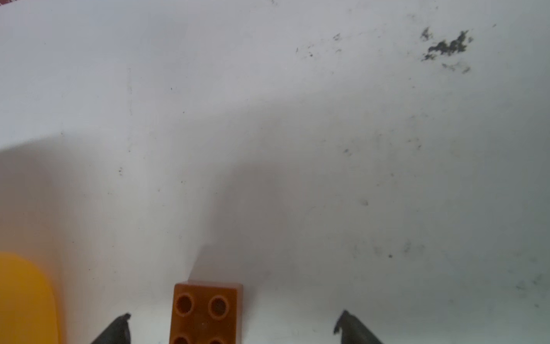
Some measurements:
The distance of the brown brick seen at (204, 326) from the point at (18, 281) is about 9.7 cm.
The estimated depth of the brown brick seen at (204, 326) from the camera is 11.4 cm.
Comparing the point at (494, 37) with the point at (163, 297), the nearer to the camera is the point at (163, 297).
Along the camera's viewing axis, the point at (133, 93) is 17.2 cm out.
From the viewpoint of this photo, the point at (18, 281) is 11.0 cm away.
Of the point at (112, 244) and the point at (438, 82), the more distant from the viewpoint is the point at (438, 82).
